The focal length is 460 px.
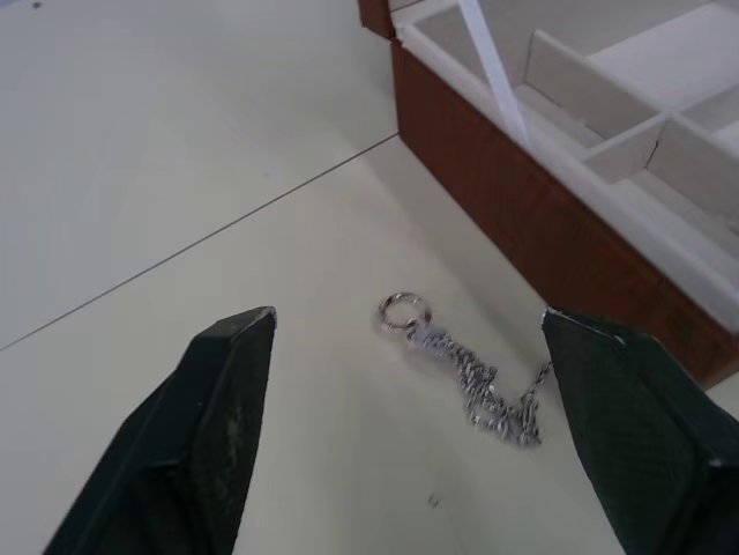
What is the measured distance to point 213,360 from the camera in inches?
2.78

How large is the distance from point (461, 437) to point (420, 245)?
0.08 metres

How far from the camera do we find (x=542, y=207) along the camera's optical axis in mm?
148

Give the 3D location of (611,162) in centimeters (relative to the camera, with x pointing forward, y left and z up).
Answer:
(18.5, -9.9, 4.7)

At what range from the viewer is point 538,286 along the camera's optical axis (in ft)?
0.56

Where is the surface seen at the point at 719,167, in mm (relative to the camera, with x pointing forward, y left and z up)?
(173, -136, 43)

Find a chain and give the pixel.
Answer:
(468,371)

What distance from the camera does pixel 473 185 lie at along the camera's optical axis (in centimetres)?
18.3

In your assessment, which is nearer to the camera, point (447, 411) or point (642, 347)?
point (642, 347)

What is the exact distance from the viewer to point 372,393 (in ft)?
0.53

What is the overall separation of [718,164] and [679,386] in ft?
0.51

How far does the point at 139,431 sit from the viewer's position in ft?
0.20

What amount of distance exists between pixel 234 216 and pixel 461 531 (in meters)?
0.16

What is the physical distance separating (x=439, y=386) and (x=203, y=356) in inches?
4.12

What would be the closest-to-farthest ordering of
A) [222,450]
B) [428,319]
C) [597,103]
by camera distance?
[222,450], [428,319], [597,103]

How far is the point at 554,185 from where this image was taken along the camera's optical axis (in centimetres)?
13.8

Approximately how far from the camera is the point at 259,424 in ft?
0.28

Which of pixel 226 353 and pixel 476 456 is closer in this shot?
pixel 226 353
